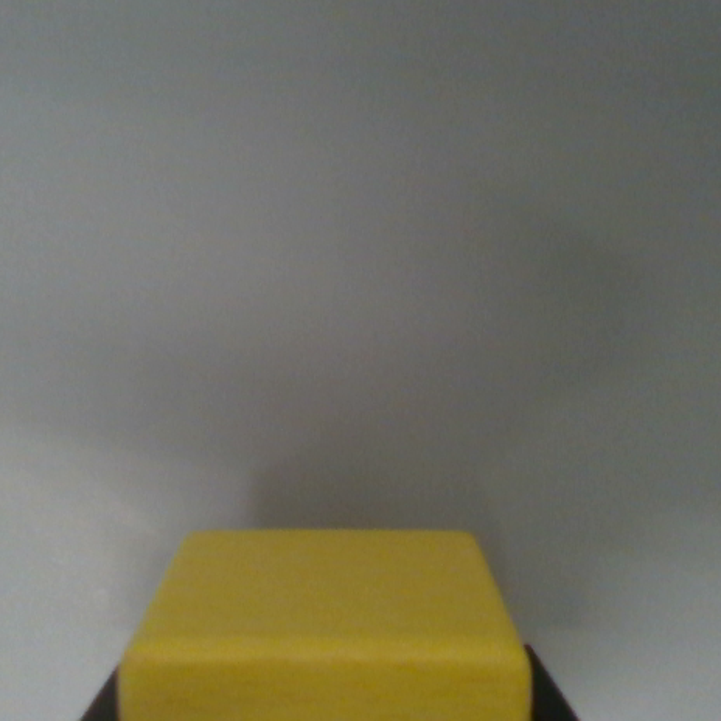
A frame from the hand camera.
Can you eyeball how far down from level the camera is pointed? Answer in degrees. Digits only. 82
